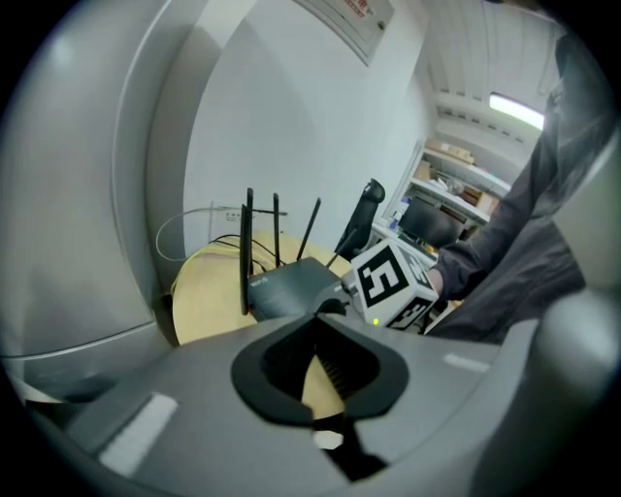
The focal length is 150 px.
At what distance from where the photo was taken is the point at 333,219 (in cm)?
88.2

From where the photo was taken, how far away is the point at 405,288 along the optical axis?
111mm

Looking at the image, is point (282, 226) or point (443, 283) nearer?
point (443, 283)

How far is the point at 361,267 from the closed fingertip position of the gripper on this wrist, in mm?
81

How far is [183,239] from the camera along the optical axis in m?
0.419

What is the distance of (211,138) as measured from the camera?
1.031 ft

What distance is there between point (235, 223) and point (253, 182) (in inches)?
6.48

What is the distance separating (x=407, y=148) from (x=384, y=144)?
0.652 m

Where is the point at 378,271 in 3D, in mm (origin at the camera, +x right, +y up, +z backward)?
(69, -25, -142)

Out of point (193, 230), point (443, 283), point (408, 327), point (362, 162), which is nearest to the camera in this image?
point (408, 327)

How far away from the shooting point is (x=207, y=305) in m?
0.240

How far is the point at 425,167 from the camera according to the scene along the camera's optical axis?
4.572 ft

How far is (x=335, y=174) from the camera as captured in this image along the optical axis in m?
0.692

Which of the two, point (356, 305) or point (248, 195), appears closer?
point (356, 305)

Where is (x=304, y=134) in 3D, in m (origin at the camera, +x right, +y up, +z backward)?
(-0.031, 0.432, -0.480)

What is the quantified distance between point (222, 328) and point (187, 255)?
0.408 meters

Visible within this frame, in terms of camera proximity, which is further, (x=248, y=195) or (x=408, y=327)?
(x=248, y=195)

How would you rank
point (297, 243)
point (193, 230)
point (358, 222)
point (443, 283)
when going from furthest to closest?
point (358, 222) > point (297, 243) > point (193, 230) > point (443, 283)

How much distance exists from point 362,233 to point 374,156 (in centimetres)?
62.8

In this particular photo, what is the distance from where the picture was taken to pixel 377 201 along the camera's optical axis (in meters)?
1.190

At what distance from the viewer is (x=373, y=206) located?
120.2 centimetres

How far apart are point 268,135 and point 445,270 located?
58.4cm

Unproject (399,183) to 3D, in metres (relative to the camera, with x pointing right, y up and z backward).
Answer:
(1.039, 0.756, -1.525)

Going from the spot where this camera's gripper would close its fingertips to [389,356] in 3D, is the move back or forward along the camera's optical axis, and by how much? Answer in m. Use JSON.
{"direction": "back", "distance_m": 0.059}

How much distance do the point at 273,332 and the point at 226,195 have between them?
0.504 m

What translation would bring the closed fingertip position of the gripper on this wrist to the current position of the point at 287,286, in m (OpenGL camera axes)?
(-0.063, -0.035, -0.205)

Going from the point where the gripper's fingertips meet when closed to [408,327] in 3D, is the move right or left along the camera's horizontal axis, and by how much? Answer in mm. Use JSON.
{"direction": "right", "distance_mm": 103}
